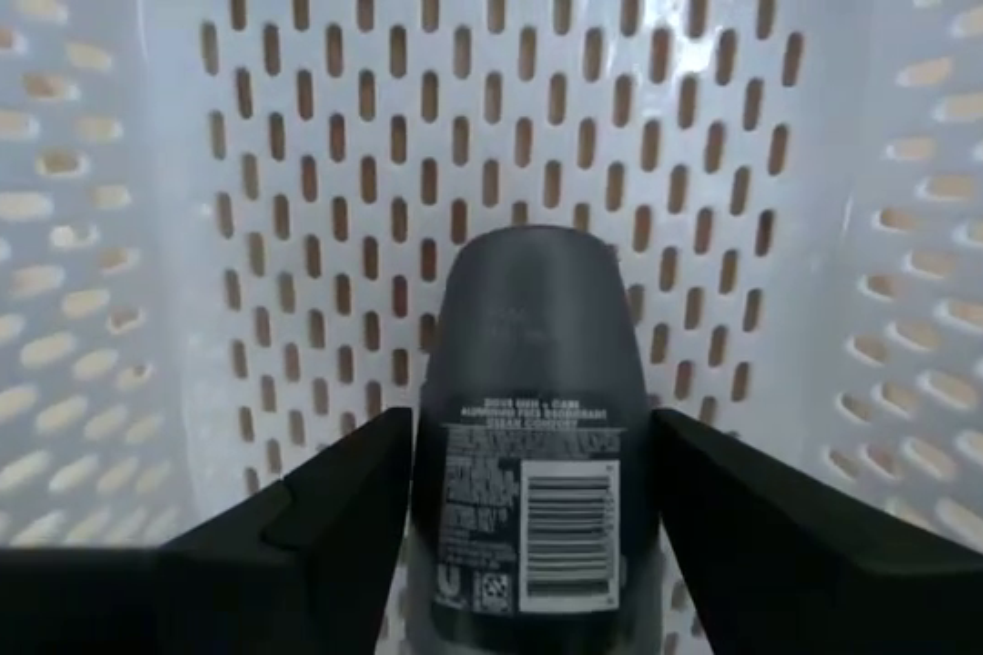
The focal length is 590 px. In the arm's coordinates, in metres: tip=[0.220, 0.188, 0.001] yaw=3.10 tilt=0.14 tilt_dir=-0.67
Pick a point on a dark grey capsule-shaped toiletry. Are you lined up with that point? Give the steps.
Dark grey capsule-shaped toiletry: at (528, 419)
Where the gripper would land: (533, 430)
Offset right in the image ≈ 0.000 m
Offset up in the image ≈ 0.011 m
Image right, in the arm's axes = (cos(yaw), sin(yaw)) = (cos(3.10), sin(3.10)) = (-0.999, 0.042)
Image up, in the arm's axes = (-sin(yaw), cos(yaw)) = (-0.042, -0.999)
Move = offset right · image right + offset up · image up = 0.000 · (-0.999, 0.042) + 0.011 · (-0.042, -0.999) = (0.000, -0.011) m
New position = tip + move = (0.220, 0.188) + (0.000, -0.011) = (0.220, 0.177) m
Distance to move = √(0.000² + (-0.011)²) = 0.011 m
Lined up (within 0.02 m)? 0.011 < 0.02, so yes
